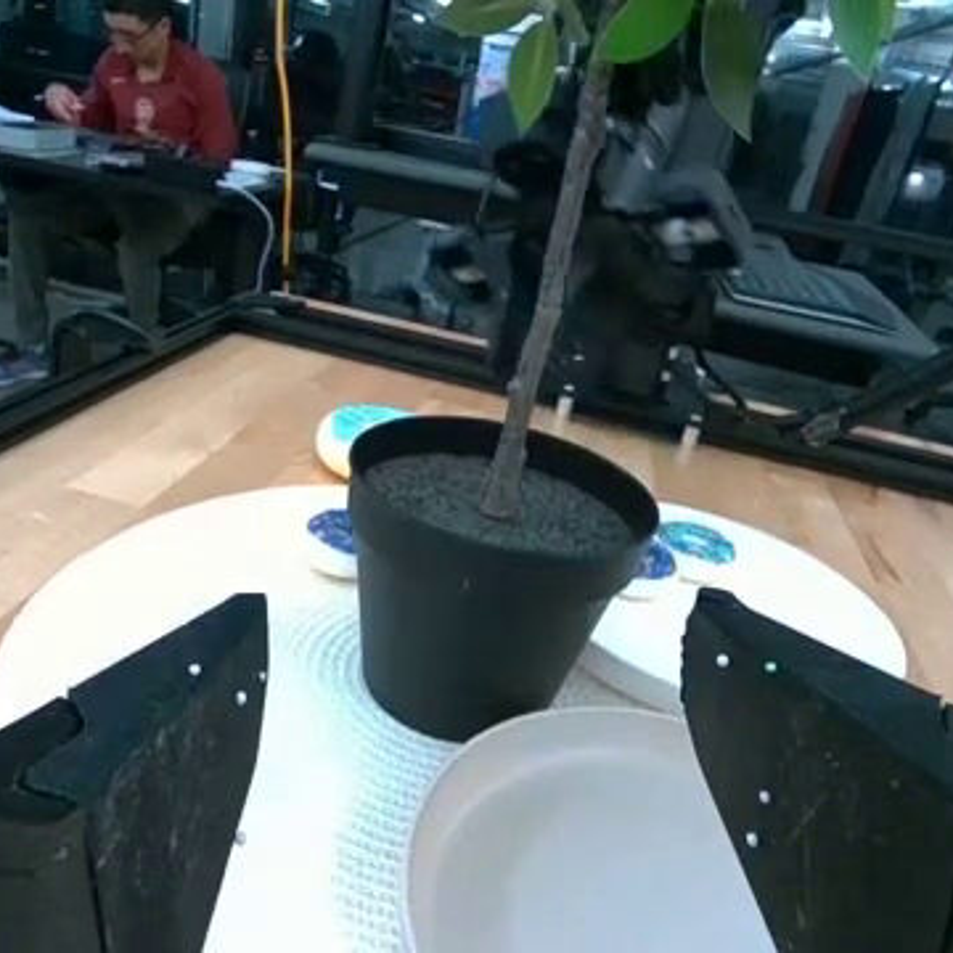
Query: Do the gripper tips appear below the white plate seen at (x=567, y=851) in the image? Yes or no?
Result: No.
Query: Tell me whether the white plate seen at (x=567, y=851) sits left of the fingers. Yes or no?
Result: no
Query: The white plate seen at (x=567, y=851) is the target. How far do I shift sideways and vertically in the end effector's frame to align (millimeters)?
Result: The gripper should go 47mm to the right and 164mm down.
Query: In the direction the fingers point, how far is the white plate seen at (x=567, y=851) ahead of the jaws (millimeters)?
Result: 139mm more.
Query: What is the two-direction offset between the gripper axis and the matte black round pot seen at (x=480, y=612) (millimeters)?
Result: Move 17mm to the right and 89mm down.
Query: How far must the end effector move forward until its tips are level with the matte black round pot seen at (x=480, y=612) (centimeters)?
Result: About 17.1cm, forward only.
